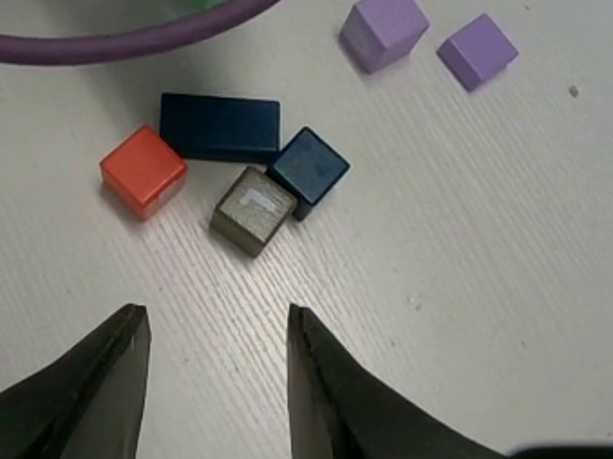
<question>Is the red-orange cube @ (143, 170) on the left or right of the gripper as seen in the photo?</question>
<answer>left</answer>
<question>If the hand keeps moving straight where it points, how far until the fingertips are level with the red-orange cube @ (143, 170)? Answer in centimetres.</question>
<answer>15.1</answer>
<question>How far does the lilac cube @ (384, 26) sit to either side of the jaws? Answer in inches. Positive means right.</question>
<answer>2.9</answer>
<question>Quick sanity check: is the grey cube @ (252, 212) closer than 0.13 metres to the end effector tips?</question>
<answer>No.</answer>
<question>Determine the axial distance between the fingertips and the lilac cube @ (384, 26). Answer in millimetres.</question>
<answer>231</answer>
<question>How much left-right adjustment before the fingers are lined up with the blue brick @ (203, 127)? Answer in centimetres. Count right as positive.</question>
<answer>-1.6</answer>
